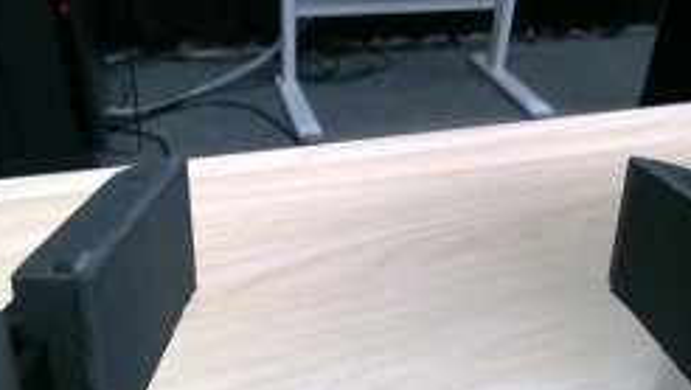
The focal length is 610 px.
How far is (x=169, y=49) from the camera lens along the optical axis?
2037 millimetres

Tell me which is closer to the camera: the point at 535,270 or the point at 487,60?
the point at 535,270

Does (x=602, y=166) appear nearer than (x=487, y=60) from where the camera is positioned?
Yes

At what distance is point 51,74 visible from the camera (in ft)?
4.082

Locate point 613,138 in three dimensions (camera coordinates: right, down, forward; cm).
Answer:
(18.6, -3.9, 41.7)

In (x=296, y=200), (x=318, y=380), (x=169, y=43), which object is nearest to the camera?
(x=318, y=380)

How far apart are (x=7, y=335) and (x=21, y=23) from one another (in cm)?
130.5

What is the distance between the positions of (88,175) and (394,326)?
0.643 feet

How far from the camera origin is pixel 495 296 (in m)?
0.279

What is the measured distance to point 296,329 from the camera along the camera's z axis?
10.08 inches

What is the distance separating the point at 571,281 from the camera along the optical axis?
0.288m

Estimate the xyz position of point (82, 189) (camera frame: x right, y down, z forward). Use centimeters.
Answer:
(-14.2, -0.3, 33.0)

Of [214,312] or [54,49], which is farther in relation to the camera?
[54,49]

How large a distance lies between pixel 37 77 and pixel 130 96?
0.617m

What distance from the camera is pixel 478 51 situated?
225.4cm

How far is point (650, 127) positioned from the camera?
43.4 cm

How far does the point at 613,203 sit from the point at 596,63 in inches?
82.27

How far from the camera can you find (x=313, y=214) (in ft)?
1.061

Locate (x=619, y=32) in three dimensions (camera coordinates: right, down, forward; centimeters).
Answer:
(113.7, -67.6, 246.7)

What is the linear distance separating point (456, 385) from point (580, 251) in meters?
0.114

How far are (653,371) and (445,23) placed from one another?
215.9 centimetres

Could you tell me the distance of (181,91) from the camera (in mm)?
1908

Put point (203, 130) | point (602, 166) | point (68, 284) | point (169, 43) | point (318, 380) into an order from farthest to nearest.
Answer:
point (169, 43) → point (203, 130) → point (602, 166) → point (318, 380) → point (68, 284)
